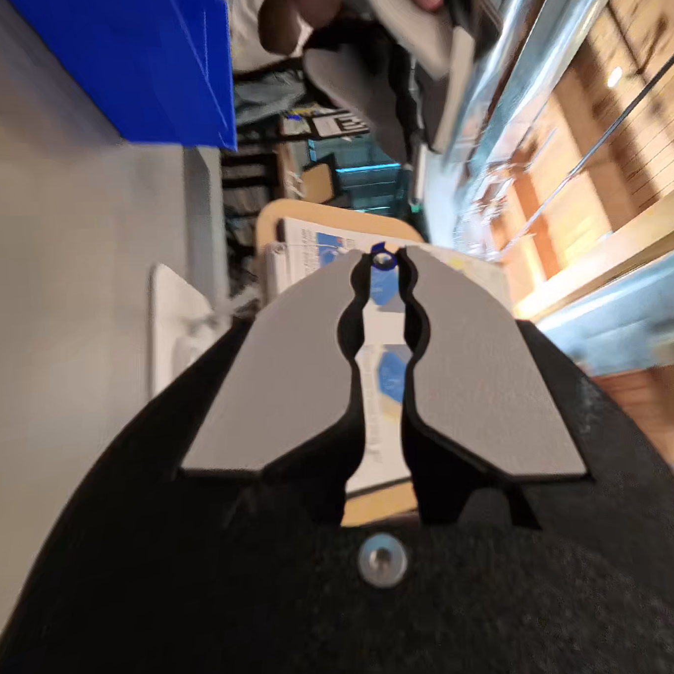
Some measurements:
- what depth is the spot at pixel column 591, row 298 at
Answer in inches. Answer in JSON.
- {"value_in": 101.8}
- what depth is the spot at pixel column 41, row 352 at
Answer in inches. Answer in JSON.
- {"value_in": 11.0}
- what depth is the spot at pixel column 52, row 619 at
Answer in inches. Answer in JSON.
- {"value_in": 2.3}
